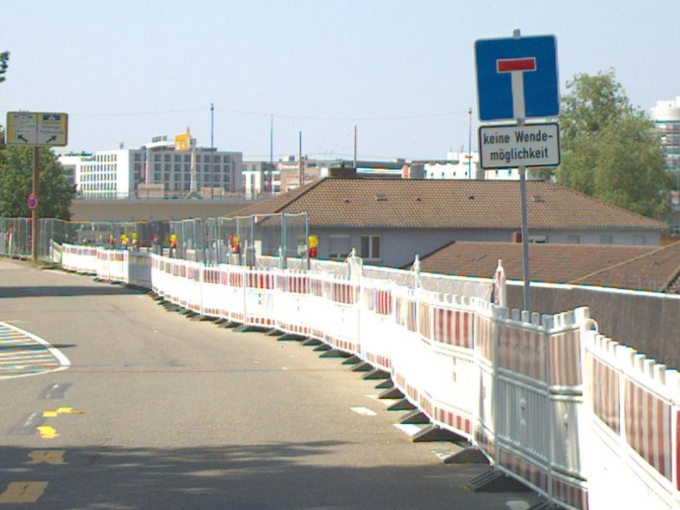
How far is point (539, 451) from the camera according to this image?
1730 centimetres

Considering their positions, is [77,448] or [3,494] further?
[77,448]

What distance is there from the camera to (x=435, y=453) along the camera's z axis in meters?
20.9

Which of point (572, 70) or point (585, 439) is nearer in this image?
point (585, 439)

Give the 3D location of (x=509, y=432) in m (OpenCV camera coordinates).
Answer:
(1.12, 1.17, 19.49)

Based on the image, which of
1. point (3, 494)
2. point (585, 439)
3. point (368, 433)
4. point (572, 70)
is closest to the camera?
point (585, 439)

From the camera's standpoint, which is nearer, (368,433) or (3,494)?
(3,494)

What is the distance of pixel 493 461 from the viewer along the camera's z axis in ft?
65.2

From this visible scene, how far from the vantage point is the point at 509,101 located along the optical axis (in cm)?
2122

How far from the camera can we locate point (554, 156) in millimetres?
21213

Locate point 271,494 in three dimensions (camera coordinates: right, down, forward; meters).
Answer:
(-0.42, 1.44, 17.83)

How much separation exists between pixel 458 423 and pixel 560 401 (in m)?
5.33

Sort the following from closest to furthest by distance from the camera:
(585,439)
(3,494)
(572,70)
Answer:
(585,439)
(3,494)
(572,70)

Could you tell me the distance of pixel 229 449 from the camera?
21.7 metres

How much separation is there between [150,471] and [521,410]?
2917mm

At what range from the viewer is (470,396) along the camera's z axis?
21.7 metres

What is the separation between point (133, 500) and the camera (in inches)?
690

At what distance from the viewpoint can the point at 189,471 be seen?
19.4 m

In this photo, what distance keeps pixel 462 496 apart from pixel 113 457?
4154 mm

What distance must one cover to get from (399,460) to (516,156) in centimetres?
234

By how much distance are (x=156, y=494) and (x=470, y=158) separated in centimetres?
430

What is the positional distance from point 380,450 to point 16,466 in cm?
270

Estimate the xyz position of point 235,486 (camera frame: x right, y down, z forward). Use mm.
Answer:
(-660, 1442, 18504)
